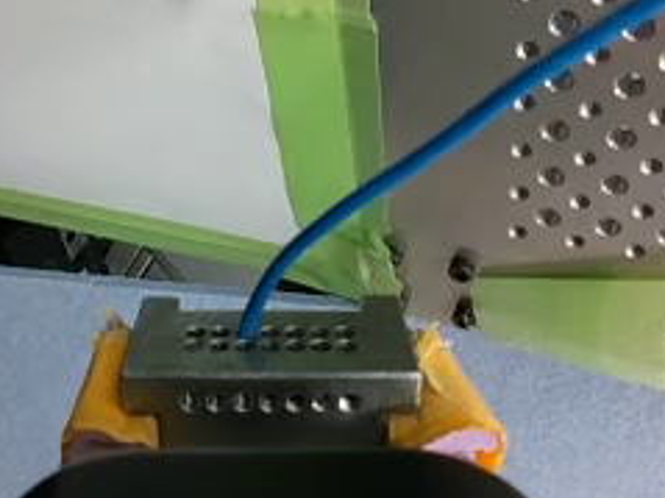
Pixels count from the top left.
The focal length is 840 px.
ok so pixel (237, 296) and pixel (335, 4), which one is further away from the camera in this shot
Use a full sentence.
Between pixel (237, 296) and pixel (335, 4), the object deeper in the scene is pixel (237, 296).
By how much does the camera's distance to pixel (171, 26) exceed its distance to pixel (655, 76), in m? Use a full sentence.
Behind pixel (655, 76), at a greater camera distance, sits pixel (171, 26), by 0.050 m.
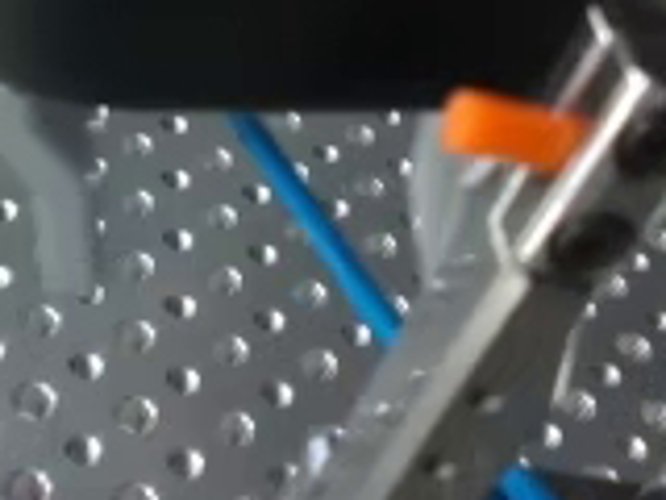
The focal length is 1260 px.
ok so pixel (609, 227) and pixel (118, 189), which one is further away from the camera in this shot
Use a full sentence.
Between pixel (609, 227) and pixel (118, 189), the object deeper in the scene is pixel (118, 189).
By how much does the camera's distance to pixel (135, 347) exceed its distance to pixel (472, 297), in m? Use a full sentence.
Behind pixel (472, 297), at a greater camera distance, sits pixel (135, 347), by 0.188 m.
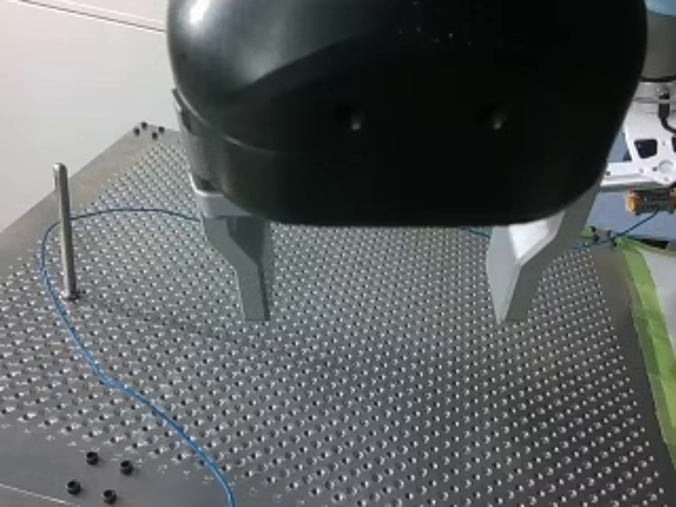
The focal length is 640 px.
ok so pixel (161, 203) and pixel (260, 377), which one is further away from the camera in this shot
Use a full sentence.
Between pixel (161, 203) and pixel (260, 377), the object deeper in the scene is pixel (161, 203).
